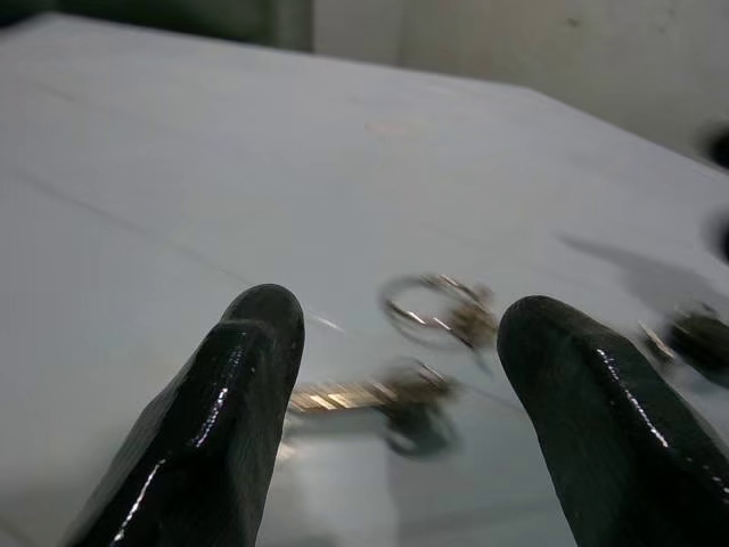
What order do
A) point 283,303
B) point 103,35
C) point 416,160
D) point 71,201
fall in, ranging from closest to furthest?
1. point 283,303
2. point 71,201
3. point 416,160
4. point 103,35

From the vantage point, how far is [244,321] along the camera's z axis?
78 millimetres

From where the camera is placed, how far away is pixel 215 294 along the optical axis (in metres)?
0.192

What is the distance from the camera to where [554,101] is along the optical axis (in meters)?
0.802

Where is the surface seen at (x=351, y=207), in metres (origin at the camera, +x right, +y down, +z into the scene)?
(-0.011, -0.040, 0.280)

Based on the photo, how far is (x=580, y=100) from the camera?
0.910m

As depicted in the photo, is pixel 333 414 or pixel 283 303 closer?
pixel 283 303

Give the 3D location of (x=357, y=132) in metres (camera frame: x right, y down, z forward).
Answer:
(-0.011, -0.127, 0.418)

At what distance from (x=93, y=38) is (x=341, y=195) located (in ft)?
1.806

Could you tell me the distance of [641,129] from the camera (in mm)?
846

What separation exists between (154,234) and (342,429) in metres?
0.139

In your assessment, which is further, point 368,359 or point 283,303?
point 368,359

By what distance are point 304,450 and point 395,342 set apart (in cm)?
6.0

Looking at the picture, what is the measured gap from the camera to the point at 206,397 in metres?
0.063

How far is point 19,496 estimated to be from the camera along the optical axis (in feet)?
0.376

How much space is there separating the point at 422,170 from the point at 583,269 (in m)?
0.149

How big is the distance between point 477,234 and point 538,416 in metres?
0.201

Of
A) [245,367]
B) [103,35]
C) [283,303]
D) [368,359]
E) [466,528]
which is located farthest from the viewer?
[103,35]

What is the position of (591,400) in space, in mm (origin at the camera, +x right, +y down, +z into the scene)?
(33, 19, 68)

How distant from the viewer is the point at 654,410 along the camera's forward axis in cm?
6.2

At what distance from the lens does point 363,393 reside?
157 millimetres

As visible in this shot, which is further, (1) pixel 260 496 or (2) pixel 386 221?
(2) pixel 386 221

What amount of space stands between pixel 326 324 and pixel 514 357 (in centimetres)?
10.0
